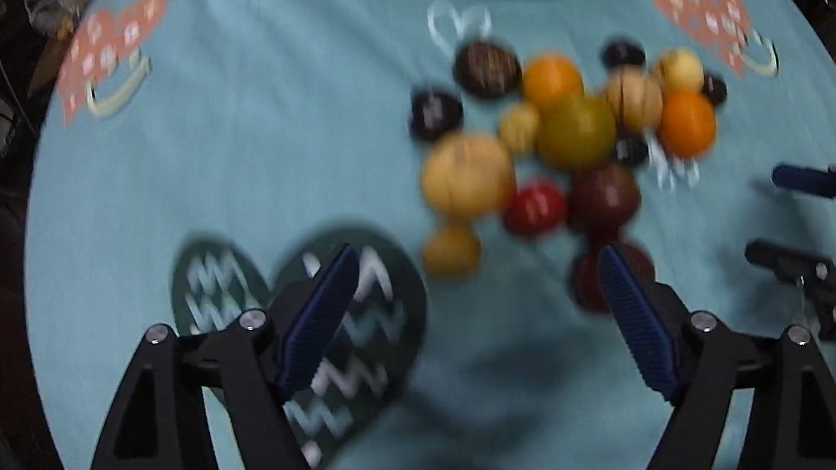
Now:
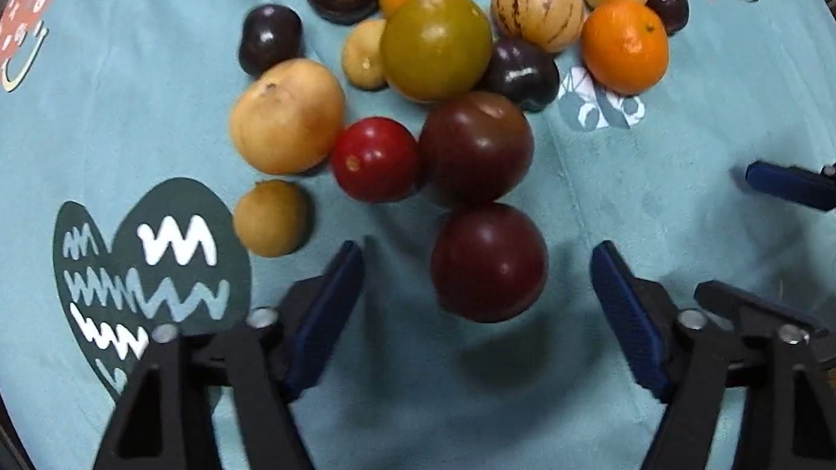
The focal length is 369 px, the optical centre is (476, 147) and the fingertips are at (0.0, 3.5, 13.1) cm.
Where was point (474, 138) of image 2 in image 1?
[609, 199]
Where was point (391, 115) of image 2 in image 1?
[547, 179]
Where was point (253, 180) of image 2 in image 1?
[430, 222]
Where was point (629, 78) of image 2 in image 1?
[691, 149]
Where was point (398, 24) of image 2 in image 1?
[561, 118]
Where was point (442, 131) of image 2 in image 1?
[590, 193]
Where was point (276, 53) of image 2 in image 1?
[446, 126]
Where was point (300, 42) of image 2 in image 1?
[462, 117]
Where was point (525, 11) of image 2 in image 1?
[628, 106]
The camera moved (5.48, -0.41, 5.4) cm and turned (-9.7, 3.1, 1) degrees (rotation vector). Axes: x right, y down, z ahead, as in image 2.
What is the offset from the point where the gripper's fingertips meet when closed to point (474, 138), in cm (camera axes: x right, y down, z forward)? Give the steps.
Match in image 1: (609, 199)
Lens distortion: too large to triangulate
Depth by eye ≈ 11.3 cm
Right of the camera = (x - centre x) · depth / focal length = (474 - 476) · 11.3 / 369 = -0.1 cm
Down from the camera = (y - centre y) · depth / focal length = (138 - 147) · 11.3 / 369 = -0.3 cm
From the fingertips = (right, down, depth) - fingertips = (-0.1, -0.3, 11.3) - (0.0, 3.5, 13.1) = (-0.1, -3.8, -1.8) cm
Would closing now pinch that exact spot? no
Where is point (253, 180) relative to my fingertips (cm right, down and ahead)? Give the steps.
Match in image 1: (430, 222)
Lens distortion: too large to triangulate
Depth by eye ≈ 12.7 cm
Right of the camera ≈ -8.9 cm
Down from the camera ≈ 1.3 cm
From the fingertips = (right, down, depth) - fingertips = (-8.9, 1.3, 12.7) - (0.0, 3.5, 13.1) = (-8.9, -2.2, -0.4) cm
Would closing now pinch that exact spot? no
